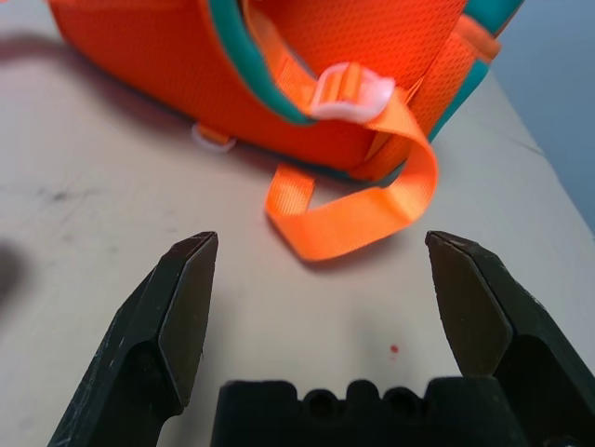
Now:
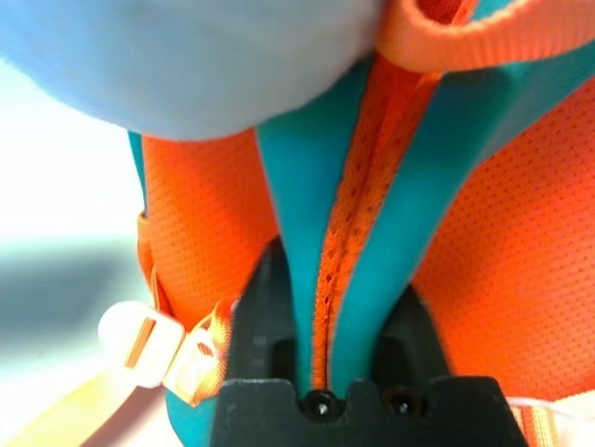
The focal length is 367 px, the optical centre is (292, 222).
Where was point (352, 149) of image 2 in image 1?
out of view
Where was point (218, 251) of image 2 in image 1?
out of view
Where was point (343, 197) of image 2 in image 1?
out of view
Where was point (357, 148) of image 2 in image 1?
out of view
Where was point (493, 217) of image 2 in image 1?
out of view
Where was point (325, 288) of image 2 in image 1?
out of view
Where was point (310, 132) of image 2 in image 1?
out of view
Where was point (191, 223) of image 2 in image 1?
out of view
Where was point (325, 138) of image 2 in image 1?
out of view
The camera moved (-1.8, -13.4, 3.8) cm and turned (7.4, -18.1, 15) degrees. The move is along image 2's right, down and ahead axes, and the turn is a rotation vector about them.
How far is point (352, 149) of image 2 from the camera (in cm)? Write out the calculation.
In image 1: out of view, so can't triangulate
Depth by eye ~ 7.9 cm
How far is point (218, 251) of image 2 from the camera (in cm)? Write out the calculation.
In image 1: out of view, so can't triangulate
Depth by eye ~ 12.3 cm
